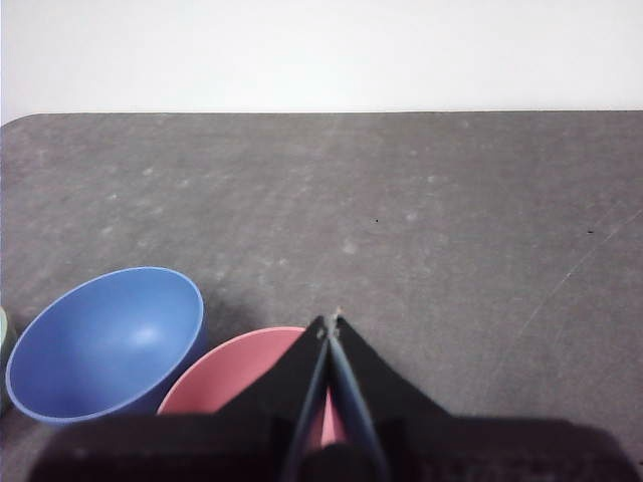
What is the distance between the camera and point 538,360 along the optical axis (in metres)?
0.38

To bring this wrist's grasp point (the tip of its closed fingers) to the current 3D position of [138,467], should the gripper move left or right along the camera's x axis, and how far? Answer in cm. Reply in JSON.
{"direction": "left", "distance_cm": 2.2}

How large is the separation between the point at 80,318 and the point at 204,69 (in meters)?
0.54

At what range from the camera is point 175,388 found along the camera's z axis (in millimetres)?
309

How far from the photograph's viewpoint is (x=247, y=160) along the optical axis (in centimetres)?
69.0

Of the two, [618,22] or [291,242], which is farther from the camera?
[618,22]

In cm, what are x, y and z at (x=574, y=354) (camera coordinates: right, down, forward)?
(20.2, 9.5, 37.6)

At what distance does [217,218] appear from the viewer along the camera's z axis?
58.4 cm

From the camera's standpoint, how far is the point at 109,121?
34.05 inches

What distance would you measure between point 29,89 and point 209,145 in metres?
0.45

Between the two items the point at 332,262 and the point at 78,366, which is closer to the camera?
the point at 78,366

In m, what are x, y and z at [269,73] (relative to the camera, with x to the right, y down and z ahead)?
(-0.102, -0.283, 0.774)

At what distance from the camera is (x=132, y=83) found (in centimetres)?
84.5

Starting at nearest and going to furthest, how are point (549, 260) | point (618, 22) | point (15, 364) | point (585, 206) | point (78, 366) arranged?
1. point (15, 364)
2. point (78, 366)
3. point (549, 260)
4. point (585, 206)
5. point (618, 22)

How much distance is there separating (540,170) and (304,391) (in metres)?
0.58

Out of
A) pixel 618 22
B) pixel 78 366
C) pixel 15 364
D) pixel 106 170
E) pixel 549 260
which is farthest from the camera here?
pixel 106 170

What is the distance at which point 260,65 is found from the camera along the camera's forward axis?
0.77 m

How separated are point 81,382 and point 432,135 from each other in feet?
1.81

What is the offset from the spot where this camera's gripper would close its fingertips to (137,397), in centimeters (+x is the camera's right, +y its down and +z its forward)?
(-13.0, 8.1, 17.5)

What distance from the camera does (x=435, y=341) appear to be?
40.2 cm

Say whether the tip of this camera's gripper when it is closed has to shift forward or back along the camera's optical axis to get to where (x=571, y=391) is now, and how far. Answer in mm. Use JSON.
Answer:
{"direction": "forward", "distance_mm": 219}

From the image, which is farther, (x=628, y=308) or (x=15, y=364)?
(x=628, y=308)

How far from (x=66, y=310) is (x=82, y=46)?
0.62 meters

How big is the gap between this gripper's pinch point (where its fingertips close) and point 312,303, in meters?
0.32

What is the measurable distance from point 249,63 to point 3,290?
1.632ft

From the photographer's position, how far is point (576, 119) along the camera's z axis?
2.198ft

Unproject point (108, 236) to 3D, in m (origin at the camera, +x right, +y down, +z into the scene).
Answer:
(-0.282, -0.004, 0.579)
